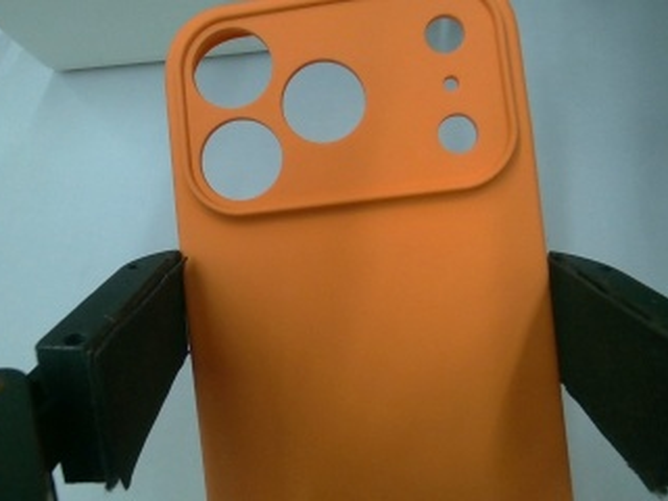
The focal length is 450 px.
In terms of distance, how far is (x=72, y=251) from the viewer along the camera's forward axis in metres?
0.25

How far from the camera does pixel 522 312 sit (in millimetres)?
85

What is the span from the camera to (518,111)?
8.4 centimetres

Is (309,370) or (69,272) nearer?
(309,370)

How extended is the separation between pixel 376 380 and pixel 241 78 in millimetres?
235

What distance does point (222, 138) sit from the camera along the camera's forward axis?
25.7cm

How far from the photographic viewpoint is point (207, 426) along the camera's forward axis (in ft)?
0.28

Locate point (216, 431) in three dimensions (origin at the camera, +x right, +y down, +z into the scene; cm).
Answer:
(-2.3, 3.5, 8.7)

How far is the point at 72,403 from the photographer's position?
0.06 metres

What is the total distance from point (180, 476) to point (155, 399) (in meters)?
0.14

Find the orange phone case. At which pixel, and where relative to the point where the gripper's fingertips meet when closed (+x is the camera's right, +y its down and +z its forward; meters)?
(362, 274), offset (0.001, -0.003, -0.029)

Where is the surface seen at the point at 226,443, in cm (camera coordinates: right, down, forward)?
(-2.1, 3.7, 8.6)

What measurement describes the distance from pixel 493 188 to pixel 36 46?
0.33 metres

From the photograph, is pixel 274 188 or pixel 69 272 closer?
pixel 274 188

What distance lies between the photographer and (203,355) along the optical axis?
0.285 ft

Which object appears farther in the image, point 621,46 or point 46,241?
point 46,241

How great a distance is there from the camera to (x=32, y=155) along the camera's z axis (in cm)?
29.3

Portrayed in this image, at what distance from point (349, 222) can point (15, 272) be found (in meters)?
0.26
